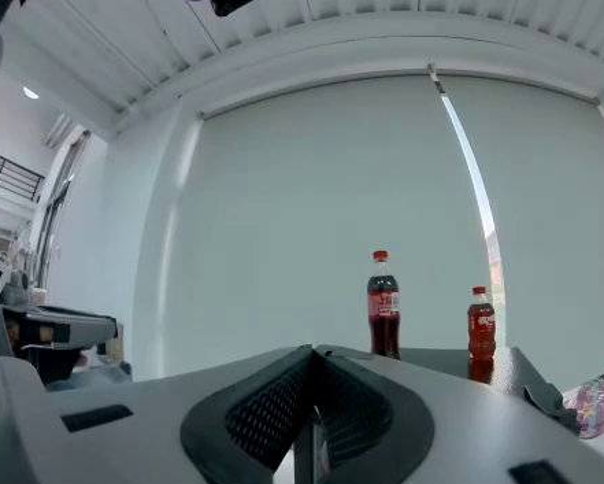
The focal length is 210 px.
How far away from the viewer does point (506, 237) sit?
658mm

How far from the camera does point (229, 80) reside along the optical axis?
1183 mm

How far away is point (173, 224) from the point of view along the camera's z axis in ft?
3.927

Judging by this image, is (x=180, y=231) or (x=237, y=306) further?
(x=180, y=231)

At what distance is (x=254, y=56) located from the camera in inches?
42.62

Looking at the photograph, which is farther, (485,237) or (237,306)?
(237,306)

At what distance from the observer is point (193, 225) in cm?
115.1

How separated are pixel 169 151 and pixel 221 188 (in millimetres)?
478

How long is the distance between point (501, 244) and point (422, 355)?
663 millimetres

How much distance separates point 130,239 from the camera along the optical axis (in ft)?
3.366

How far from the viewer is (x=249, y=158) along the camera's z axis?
1.146 metres

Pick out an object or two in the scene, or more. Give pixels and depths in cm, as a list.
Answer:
- bottles (385, 305): 33.6 cm

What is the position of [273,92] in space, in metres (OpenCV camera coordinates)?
(-0.207, -1.008, 1.220)

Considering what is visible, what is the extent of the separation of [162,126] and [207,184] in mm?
649

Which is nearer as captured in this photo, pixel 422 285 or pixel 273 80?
pixel 422 285

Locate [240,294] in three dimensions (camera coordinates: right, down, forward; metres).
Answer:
(-0.296, 0.248, 0.959)

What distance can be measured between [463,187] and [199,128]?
1.749m

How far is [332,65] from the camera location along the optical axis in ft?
3.460
